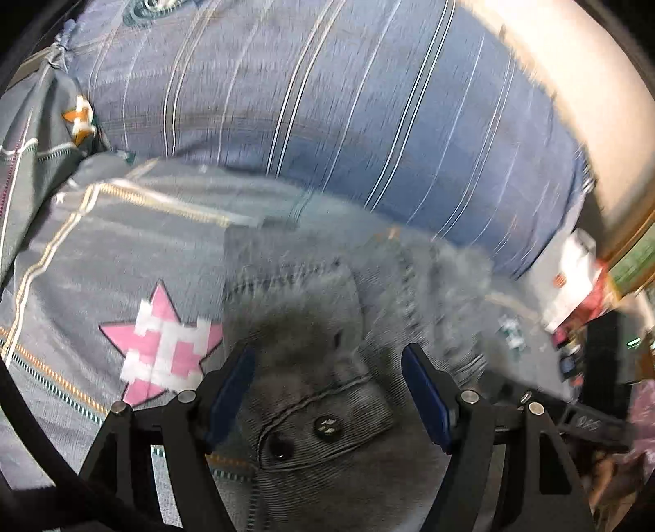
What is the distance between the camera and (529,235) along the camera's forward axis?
16.91 inches

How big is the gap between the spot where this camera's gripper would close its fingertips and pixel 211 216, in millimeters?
165

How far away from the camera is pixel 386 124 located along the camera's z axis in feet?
0.93

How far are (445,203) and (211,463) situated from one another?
1.429 feet

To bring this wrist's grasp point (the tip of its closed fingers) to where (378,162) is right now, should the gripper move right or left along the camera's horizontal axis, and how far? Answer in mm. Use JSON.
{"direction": "right", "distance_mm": 72}

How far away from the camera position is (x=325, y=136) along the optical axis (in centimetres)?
28.3

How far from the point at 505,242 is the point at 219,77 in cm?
57.5

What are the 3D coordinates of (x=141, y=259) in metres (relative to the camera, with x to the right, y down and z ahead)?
(-0.145, -0.016, 0.159)

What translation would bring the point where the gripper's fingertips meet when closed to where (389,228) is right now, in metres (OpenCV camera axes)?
(0.095, -0.110, 0.228)

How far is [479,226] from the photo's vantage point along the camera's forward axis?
0.40 m

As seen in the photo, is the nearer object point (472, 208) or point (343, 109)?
point (343, 109)

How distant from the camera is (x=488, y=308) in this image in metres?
0.33

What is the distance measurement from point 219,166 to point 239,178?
53 millimetres

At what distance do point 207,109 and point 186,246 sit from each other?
0.19 m

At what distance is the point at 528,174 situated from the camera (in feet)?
1.13

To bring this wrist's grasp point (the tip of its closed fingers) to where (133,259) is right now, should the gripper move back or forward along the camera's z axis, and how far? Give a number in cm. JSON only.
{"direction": "forward", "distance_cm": 2.5}

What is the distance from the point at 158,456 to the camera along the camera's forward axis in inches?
3.51

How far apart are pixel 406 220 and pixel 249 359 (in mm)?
351

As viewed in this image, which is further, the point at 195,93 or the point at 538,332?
the point at 538,332

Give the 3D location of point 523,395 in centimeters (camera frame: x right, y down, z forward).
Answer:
(13.3, 7.8, 11.7)

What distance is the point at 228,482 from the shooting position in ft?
0.32

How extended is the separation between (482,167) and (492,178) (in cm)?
3.5

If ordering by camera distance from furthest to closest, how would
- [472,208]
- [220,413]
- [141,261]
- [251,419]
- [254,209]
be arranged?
1. [472,208]
2. [254,209]
3. [141,261]
4. [251,419]
5. [220,413]

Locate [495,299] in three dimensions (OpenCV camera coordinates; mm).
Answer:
(294, 35, 364)

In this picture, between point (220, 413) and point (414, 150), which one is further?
point (414, 150)

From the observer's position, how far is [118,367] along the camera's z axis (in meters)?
0.11

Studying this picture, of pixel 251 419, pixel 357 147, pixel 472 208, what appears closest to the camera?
pixel 251 419
